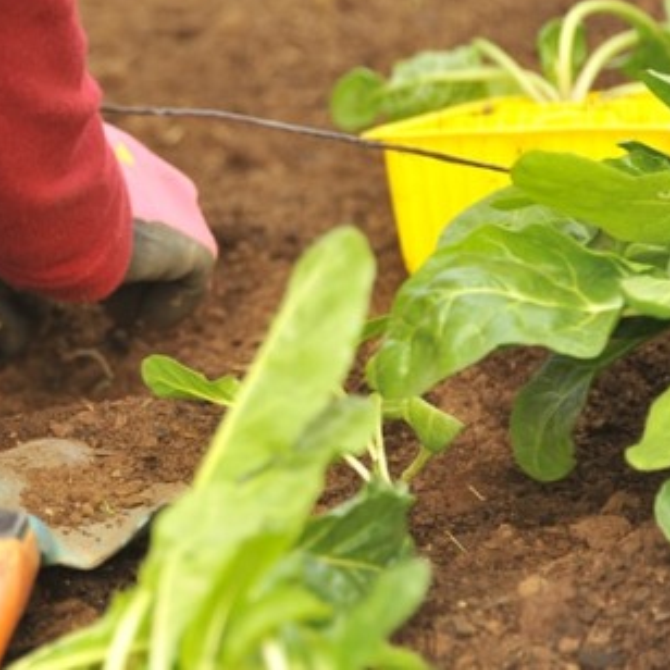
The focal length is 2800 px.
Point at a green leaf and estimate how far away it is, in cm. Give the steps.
Position in the image: (296, 357)
Edges: (229, 479), (364, 236)
Size in pixels = sqrt((364 - 229)^2 + (479 - 236)^2) = 278 px
Physical size ≈ 11.4 cm
Distance = focal length * physical size / size in pixels = 2800 * 11.4 / 278 = 114.8 cm
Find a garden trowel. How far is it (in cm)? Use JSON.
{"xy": [57, 525], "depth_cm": 134.2}
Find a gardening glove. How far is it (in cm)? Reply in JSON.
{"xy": [149, 264], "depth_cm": 152.3}
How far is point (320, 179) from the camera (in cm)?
190.2
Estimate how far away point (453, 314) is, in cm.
128.5
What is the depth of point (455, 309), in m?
1.287
